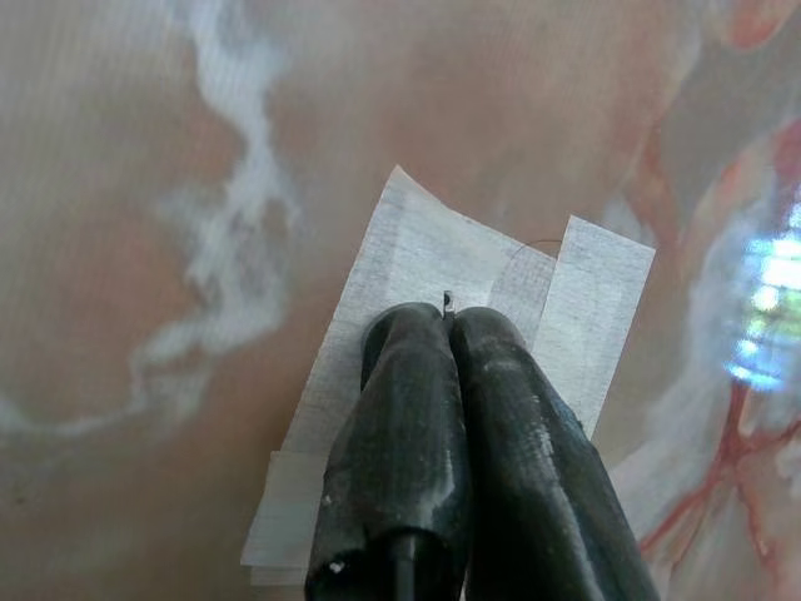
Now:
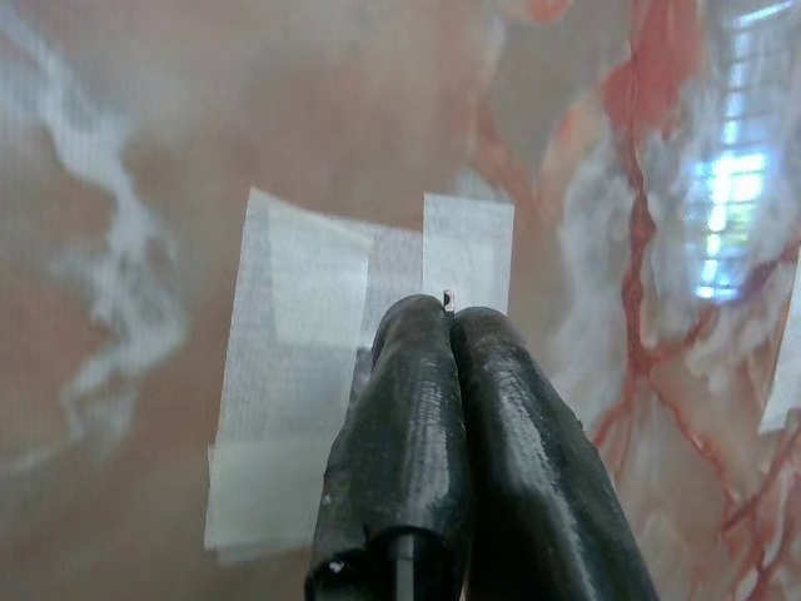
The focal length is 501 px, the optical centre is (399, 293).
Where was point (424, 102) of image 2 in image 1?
[597, 111]
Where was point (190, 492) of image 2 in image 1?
[243, 499]
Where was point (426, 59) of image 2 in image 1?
[611, 62]
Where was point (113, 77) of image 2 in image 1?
[279, 0]
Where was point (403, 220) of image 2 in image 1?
[541, 241]
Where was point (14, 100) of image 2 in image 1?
[166, 3]
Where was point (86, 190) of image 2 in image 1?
[217, 127]
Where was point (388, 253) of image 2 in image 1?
[516, 274]
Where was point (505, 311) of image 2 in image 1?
[614, 364]
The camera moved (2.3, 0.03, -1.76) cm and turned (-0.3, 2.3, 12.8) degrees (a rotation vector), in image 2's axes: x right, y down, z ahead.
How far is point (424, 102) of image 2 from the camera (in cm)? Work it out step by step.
Same point in image 1: (597, 111)
Lens distortion: small
Without the rotation = (597, 111) rotated by (0.3, -2.3, -12.8) degrees = (530, 74)
Disparity in x = 530 − 424 = 106 px
Pixels from centre = 530 − 399 = 131 px
Depth = (focal length × move right − pixels from centre × move ahead) / disparity = (501 × 2.3 − 131 × (-1.76)) / 106 = (1152.3 − (-230.56)) / 106 = 1382.86 / 106 = 13.0 cm
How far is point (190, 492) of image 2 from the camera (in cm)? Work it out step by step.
Same point in image 1: (243, 499)
Lens distortion: small
Without the rotation = (243, 499) rotated by (0.3, -2.3, -12.8) degrees = (271, 530)
Disparity in x = 271 − 190 = 81 px
Pixels from centre = 271 − 399 = -128 px
Depth = (focal length × move right − pixels from centre × move ahead) / disparity = (501 × 2.3 − (-128) × (-1.76)) / 81 = (1152.3 − 225.28) / 81 = 927.02 / 81 = 11.4 cm
